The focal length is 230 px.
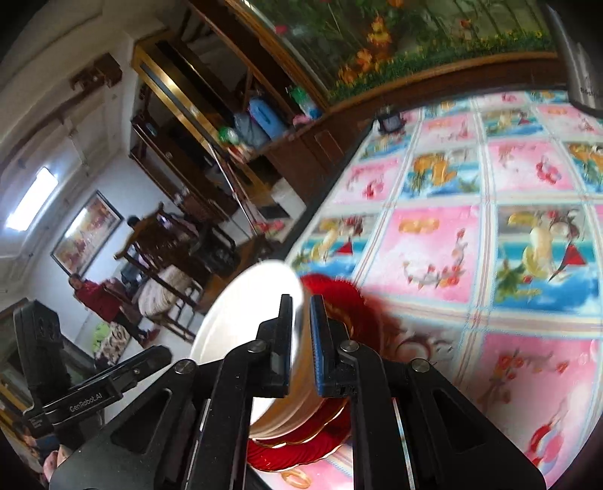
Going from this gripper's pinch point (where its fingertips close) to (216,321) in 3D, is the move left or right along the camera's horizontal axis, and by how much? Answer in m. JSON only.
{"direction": "left", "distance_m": 0.078}

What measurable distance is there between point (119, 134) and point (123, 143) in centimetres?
30.8

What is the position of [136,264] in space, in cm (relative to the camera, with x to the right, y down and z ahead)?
(-79.2, 8.6, 93.4)

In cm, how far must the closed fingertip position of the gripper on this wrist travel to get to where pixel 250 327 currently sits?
8.8

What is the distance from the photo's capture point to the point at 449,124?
0.345 metres

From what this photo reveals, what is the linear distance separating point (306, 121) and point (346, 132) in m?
0.266

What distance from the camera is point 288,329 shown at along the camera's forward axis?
94mm

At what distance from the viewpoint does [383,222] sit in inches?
11.55

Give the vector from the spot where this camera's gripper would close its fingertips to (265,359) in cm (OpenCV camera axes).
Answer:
(-1.3, 0.4, -5.4)

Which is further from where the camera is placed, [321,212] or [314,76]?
[314,76]

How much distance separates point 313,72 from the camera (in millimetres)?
1139

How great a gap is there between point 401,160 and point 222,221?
132.97 inches

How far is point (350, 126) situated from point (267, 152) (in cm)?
65.1

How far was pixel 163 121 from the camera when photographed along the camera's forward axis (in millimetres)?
2939

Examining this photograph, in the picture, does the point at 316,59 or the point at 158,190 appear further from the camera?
the point at 158,190

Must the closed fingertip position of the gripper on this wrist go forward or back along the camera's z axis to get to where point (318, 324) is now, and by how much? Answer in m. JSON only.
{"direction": "back", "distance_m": 0.036}

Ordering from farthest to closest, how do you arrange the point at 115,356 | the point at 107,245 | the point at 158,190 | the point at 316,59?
the point at 158,190 > the point at 107,245 > the point at 115,356 > the point at 316,59

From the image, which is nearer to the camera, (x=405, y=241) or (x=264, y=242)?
(x=405, y=241)

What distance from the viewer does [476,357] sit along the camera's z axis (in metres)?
0.122

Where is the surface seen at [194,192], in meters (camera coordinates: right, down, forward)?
(-1.664, -0.863, 3.387)

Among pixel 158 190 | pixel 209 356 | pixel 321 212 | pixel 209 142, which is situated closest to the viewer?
pixel 209 356

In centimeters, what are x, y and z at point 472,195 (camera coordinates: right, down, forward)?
(20.9, -6.2, 21.8)

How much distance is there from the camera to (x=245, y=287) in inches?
7.98

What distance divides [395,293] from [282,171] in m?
1.633

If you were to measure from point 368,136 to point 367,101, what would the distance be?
30.22 inches

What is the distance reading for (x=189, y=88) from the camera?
157.4cm

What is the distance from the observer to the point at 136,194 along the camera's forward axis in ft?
12.391
